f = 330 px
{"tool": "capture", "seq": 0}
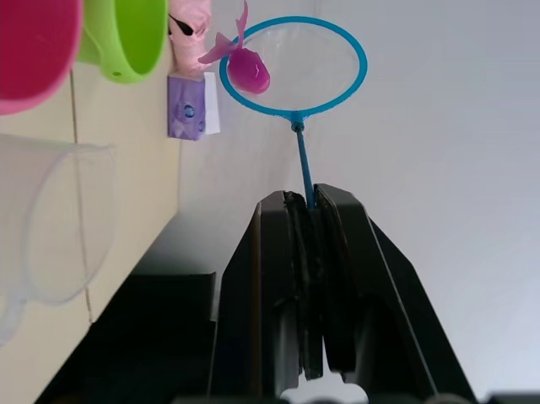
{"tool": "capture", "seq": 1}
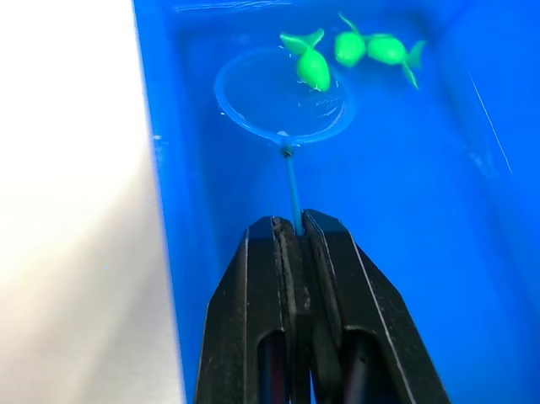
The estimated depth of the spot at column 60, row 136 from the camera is 7.3 inches.
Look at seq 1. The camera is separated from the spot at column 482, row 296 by 6.6 inches.
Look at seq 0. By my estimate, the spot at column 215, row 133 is 28.7 inches from the camera.
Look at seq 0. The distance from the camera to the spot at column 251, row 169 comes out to 30.8 inches.
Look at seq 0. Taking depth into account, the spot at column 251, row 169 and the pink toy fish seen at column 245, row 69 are 24.6 inches apart.
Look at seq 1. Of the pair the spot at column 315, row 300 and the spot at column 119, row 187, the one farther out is the spot at column 119, row 187.
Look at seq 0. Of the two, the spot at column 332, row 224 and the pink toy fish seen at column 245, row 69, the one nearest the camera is the spot at column 332, row 224.
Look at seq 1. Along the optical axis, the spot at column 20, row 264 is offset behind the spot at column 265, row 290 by 3.9 inches.
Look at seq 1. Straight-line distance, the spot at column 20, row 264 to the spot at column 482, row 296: 9.2 inches.
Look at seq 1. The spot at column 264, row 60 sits 7.1 inches from the camera.
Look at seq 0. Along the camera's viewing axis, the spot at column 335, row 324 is 2.4 inches out.
